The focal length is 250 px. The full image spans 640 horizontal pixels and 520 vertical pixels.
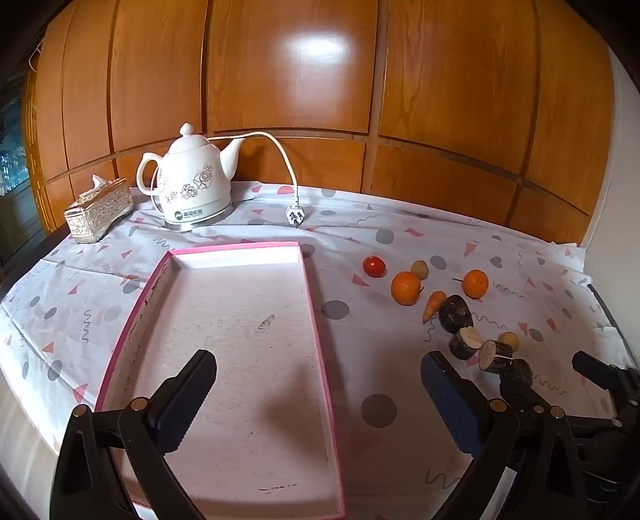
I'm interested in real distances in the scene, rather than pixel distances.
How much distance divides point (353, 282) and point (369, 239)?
4.52 inches

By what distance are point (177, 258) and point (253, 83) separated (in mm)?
400

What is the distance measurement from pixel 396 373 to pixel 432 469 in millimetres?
97

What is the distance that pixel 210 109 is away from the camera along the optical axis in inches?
16.81

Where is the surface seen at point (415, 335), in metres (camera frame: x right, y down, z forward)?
(0.106, 0.061, 0.245)

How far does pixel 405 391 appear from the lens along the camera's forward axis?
0.190 metres

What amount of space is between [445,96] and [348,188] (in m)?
0.308

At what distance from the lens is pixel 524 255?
365 millimetres

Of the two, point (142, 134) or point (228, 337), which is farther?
point (142, 134)

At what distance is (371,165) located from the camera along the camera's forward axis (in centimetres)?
47.9

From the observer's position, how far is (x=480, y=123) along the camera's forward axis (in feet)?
1.183

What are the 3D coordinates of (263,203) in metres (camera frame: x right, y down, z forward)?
(-0.115, -0.161, 0.497)

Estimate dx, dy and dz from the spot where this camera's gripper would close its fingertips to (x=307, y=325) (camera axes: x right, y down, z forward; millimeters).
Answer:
(-10, 13, 113)

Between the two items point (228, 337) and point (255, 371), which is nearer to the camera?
point (255, 371)

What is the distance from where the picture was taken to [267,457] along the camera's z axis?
13.9 centimetres

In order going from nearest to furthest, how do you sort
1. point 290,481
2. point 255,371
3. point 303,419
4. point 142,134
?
point 290,481
point 303,419
point 255,371
point 142,134

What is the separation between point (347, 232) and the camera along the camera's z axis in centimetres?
39.6

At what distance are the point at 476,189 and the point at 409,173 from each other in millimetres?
170

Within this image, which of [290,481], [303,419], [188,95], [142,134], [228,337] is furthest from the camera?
[142,134]

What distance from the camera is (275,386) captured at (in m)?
0.187

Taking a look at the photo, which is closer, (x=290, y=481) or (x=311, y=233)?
(x=290, y=481)

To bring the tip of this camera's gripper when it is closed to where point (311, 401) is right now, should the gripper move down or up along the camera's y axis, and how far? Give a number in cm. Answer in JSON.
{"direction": "down", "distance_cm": 6.4}

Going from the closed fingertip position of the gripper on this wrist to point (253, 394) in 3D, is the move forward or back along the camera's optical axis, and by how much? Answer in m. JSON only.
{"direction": "forward", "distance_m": 0.049}

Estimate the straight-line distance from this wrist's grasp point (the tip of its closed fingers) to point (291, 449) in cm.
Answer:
9.3

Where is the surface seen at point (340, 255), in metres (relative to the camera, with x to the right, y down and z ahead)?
(0.033, -0.034, 0.349)

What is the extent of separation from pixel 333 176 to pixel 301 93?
0.650 feet

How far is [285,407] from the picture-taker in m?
0.174
